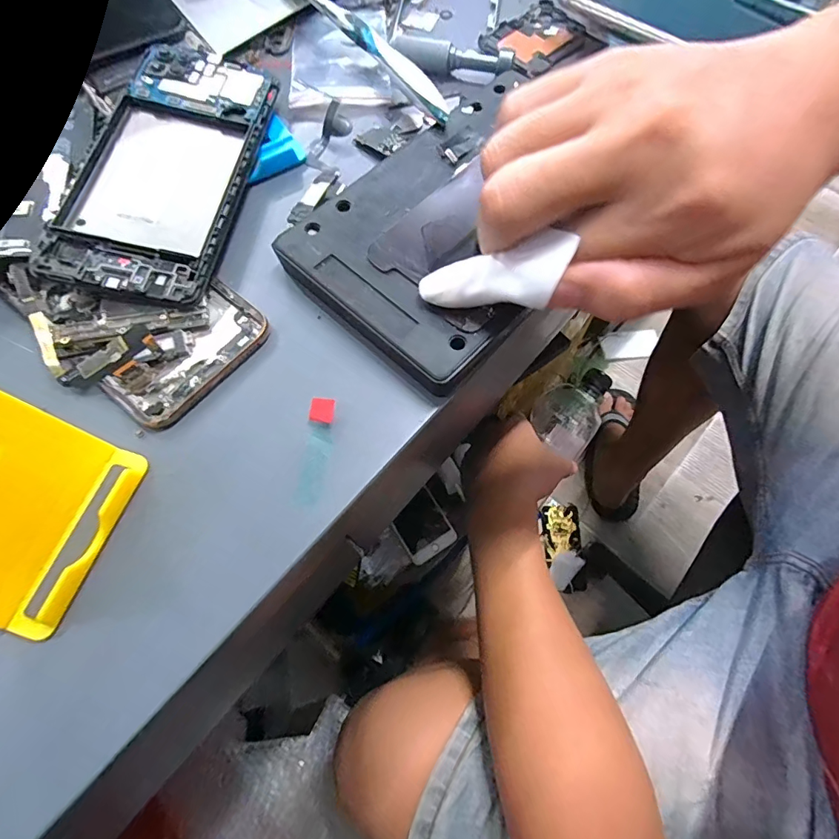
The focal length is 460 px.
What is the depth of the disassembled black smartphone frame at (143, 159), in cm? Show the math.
Opposite edges: (207, 51), (104, 292)
Actual size ≈ 13.2 cm
Size in pixels = √((207 - 104)² + (292 - 51)²) = 262 px
Depth = focal length · actual size / size in pixels = 460 · 13.2 / 262 = 23.2 cm
